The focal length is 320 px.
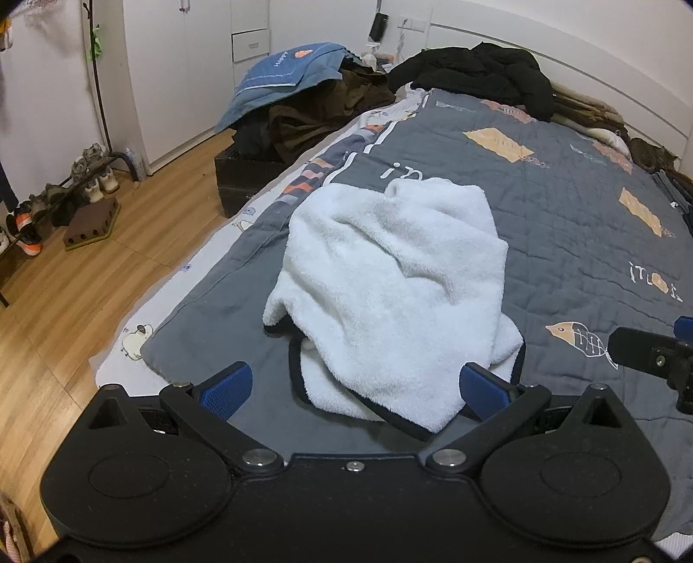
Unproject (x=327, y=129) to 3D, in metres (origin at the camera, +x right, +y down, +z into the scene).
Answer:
(-0.084, -0.481, 0.931)

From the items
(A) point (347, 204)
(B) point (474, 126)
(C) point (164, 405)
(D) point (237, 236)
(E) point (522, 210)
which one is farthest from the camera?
(B) point (474, 126)

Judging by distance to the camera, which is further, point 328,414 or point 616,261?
point 616,261

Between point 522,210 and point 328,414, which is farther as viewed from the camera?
point 522,210

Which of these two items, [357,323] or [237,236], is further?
[237,236]

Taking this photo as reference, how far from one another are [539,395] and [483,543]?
2.41 inches

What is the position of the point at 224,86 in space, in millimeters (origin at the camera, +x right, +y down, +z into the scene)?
(-831, -1251, 1655)

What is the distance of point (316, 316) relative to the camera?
30.7 cm

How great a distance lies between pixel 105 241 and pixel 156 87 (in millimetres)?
835

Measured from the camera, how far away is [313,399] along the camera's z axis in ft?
0.910

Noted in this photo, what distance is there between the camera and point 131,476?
43mm

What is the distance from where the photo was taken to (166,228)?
3.859 ft

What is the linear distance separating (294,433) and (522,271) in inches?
15.23

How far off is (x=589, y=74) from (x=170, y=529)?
2058 mm

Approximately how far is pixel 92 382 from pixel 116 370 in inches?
25.38

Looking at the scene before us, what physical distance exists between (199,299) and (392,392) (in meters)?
0.259

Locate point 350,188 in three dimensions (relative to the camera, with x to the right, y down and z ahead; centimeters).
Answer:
(-0.5, -11.2, 37.1)

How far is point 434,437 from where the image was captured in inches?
10.93

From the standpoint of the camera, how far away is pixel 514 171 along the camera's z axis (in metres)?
0.692

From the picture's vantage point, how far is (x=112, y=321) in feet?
2.803

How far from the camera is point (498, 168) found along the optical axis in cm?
68.4

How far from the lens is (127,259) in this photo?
3.427ft

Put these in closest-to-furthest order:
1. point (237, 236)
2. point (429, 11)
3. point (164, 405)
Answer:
point (164, 405), point (237, 236), point (429, 11)
